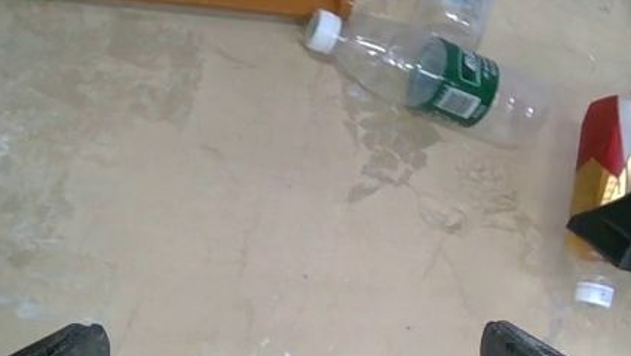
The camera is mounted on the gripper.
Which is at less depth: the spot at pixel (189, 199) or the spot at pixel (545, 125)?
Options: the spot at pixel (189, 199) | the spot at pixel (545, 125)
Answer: the spot at pixel (189, 199)
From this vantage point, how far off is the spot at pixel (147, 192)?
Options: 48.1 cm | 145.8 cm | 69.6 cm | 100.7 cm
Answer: 48.1 cm
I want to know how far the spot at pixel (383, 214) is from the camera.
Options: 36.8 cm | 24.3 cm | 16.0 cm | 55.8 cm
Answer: 55.8 cm
